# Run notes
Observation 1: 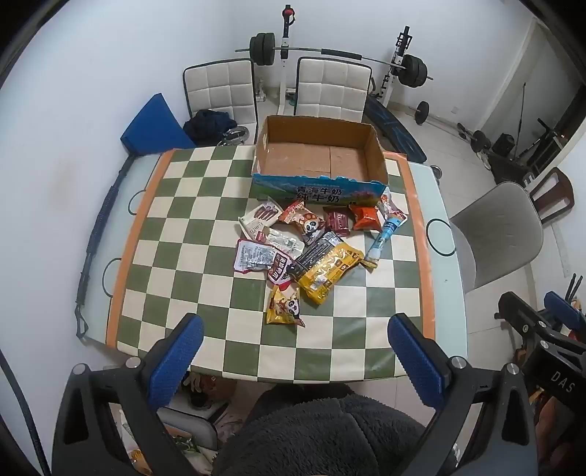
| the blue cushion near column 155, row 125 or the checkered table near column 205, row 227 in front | the checkered table |
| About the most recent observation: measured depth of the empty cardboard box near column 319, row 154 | 68 cm |
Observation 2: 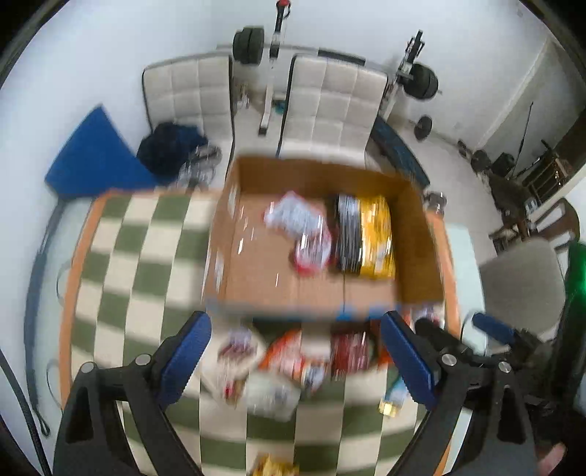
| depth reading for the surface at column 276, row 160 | 35 cm |
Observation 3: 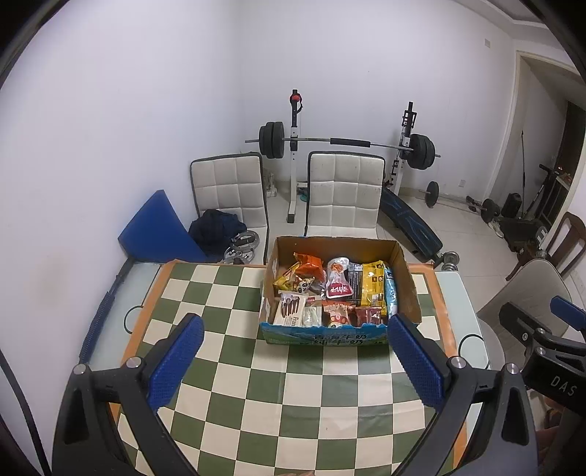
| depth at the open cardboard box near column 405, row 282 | 49 cm |
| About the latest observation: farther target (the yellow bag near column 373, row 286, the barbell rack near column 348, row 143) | the barbell rack |
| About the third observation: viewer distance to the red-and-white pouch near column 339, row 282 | 55 cm |
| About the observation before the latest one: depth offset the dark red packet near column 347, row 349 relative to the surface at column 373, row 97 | -37 cm |
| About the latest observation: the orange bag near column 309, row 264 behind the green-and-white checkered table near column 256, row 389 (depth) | 14 cm |
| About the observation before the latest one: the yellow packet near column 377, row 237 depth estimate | 38 cm |
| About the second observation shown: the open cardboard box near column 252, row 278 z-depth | 37 cm |
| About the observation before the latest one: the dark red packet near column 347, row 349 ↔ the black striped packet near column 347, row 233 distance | 20 cm |
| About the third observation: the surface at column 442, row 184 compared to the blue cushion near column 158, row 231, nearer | the blue cushion near column 158, row 231 |
